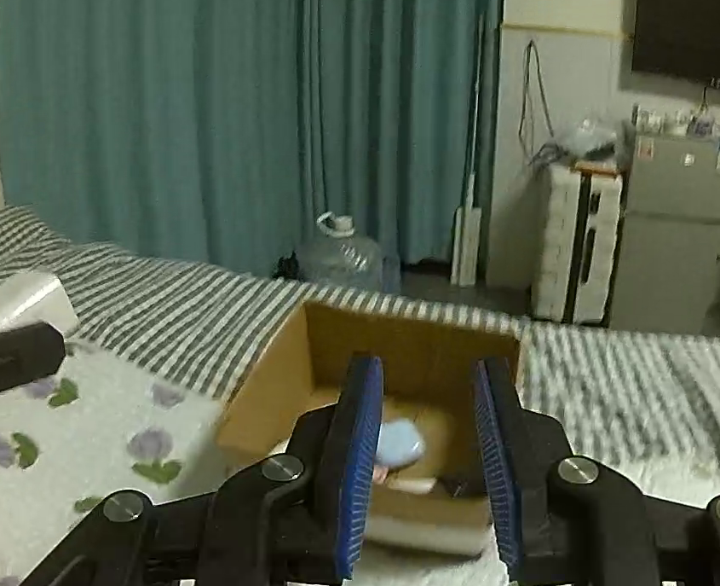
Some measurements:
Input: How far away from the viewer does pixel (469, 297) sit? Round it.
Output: 2.3 m
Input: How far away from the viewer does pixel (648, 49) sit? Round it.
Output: 1.6 m
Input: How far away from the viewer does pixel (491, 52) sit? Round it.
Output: 1.9 m
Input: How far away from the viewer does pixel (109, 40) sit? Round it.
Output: 1.2 m
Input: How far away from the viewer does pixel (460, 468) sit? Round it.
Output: 0.5 m
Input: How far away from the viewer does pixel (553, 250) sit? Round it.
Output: 1.8 m
